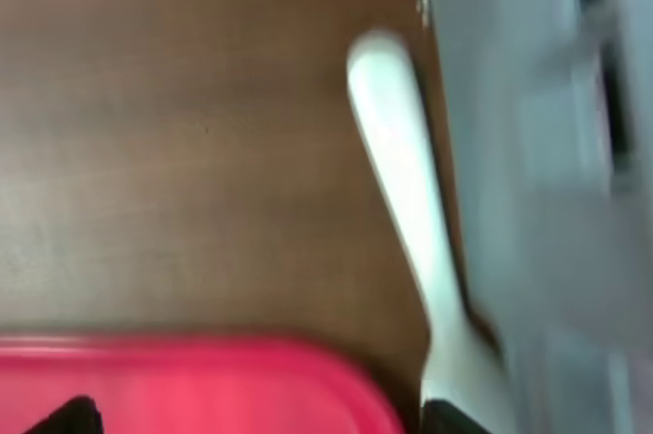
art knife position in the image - Not in frame
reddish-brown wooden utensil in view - No
